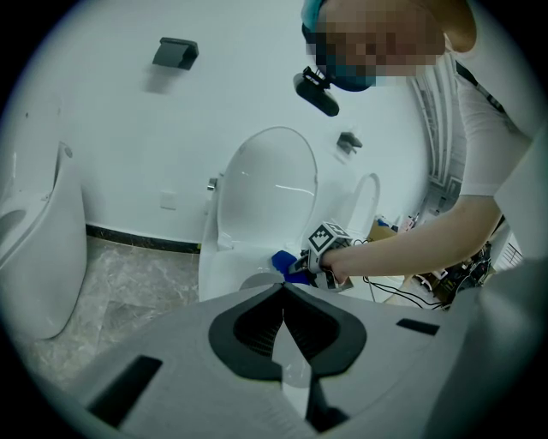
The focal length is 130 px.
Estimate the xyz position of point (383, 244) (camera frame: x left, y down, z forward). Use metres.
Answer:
(-0.198, 0.047, 0.201)

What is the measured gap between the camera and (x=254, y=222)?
17.01 inches

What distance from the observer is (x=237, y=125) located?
21.08 inches

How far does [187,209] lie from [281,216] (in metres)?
0.54

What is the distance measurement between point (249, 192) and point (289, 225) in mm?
197

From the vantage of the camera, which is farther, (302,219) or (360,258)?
(302,219)

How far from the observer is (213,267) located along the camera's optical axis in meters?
0.28

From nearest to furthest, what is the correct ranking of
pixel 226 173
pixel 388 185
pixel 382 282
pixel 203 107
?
pixel 226 173 < pixel 203 107 < pixel 382 282 < pixel 388 185

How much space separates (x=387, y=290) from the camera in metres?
0.57

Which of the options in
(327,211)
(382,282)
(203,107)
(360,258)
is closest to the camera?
(360,258)

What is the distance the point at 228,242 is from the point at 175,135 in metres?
0.56

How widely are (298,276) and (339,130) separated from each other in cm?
94.8

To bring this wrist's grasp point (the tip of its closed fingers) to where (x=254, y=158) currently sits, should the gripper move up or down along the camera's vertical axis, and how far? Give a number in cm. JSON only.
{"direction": "up", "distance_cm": 24.0}

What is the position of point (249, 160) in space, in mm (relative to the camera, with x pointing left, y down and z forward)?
(82, -178, 366)

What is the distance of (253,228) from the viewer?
0.44 m

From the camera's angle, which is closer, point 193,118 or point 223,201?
point 223,201

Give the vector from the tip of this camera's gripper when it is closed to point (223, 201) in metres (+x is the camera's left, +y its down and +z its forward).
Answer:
(0.166, -0.109, 0.259)

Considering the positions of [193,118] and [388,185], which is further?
[388,185]

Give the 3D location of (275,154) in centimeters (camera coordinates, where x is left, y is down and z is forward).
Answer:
(0.5, -20.9, 39.1)

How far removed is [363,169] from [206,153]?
4.022 ft

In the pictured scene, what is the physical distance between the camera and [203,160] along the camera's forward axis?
55.6 cm

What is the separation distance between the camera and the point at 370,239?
1230 mm

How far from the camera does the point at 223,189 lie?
0.36 m

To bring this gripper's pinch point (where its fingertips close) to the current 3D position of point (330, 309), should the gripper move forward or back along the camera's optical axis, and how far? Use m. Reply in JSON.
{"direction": "back", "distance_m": 0.048}

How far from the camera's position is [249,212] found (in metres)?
0.41

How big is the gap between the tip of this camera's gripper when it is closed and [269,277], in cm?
32.0

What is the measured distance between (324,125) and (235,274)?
92.9 centimetres
